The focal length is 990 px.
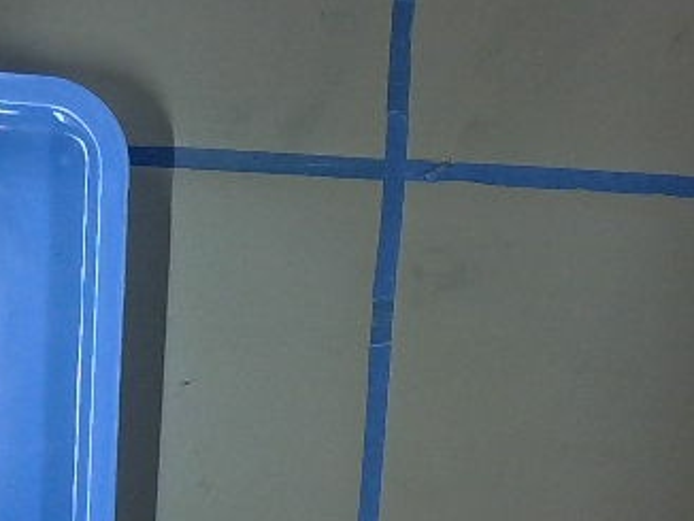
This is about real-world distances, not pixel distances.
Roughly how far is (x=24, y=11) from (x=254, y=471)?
243 mm

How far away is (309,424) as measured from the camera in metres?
0.483

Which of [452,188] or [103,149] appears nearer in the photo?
[103,149]

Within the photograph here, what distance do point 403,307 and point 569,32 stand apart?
0.147 meters

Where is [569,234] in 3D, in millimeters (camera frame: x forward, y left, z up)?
(467, -104, 12)

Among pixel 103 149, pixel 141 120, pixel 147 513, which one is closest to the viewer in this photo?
pixel 103 149

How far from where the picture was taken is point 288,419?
19.01 inches

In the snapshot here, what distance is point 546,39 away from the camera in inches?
17.80

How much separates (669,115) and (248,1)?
7.86 inches

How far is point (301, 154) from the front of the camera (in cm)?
46.1

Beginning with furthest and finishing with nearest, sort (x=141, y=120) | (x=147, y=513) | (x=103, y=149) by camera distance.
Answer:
(x=147, y=513) → (x=141, y=120) → (x=103, y=149)

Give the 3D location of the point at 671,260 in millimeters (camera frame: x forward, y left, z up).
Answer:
(469, -152, 0)

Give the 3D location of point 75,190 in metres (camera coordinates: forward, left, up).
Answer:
(0.463, 0.128, 0.033)

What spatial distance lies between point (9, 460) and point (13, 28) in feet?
0.685

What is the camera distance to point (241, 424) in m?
0.483

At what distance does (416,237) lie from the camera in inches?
18.41

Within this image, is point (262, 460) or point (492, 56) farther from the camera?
point (262, 460)

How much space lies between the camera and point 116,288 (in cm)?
44.1

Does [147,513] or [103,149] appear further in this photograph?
[147,513]

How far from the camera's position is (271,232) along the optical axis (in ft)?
1.534

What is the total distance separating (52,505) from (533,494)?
239 mm

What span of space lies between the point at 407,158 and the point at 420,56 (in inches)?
1.84

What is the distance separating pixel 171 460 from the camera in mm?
487
